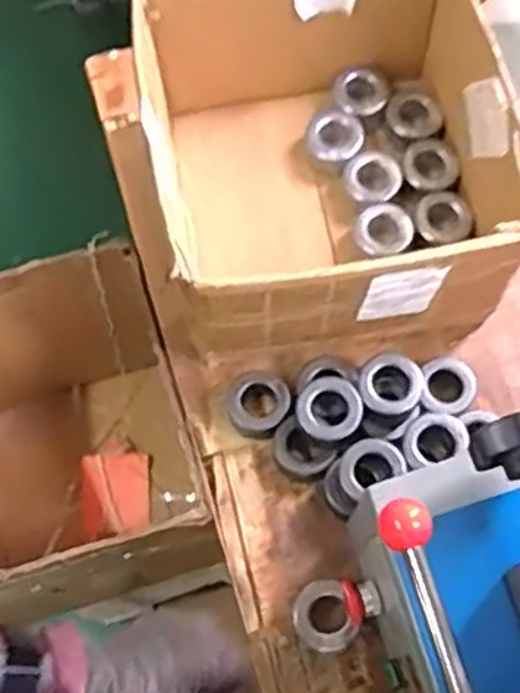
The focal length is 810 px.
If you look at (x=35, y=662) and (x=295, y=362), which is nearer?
(x=35, y=662)

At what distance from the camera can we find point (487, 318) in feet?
2.757

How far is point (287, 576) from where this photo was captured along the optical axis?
0.752 m

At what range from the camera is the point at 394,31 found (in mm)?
875

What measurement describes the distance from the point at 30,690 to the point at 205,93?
64.6 centimetres

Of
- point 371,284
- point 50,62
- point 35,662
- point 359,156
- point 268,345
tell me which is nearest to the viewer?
point 35,662

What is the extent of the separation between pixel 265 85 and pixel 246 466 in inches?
16.60

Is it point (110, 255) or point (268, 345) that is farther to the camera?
point (110, 255)

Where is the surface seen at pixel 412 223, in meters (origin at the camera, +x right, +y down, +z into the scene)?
(0.161, -0.127, 0.850)

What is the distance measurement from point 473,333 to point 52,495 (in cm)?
59.8

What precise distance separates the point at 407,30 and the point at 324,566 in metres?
0.564

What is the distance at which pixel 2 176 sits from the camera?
6.508 feet

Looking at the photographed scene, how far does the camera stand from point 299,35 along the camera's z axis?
85.6 cm

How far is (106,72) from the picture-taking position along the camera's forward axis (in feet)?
3.244

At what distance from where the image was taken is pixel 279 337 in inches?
30.73

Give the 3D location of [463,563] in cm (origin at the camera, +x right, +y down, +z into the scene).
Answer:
(14.9, 15.8, 57.1)

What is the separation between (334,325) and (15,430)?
0.565m

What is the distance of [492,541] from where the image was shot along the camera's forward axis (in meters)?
0.574

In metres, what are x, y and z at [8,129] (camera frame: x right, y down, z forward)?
(-0.572, -0.492, 1.983)

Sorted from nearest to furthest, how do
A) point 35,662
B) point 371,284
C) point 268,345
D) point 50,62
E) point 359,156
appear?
1. point 35,662
2. point 371,284
3. point 268,345
4. point 359,156
5. point 50,62

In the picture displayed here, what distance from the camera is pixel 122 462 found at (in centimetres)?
110.1

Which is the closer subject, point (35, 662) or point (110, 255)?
point (35, 662)

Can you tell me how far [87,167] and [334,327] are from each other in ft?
4.366
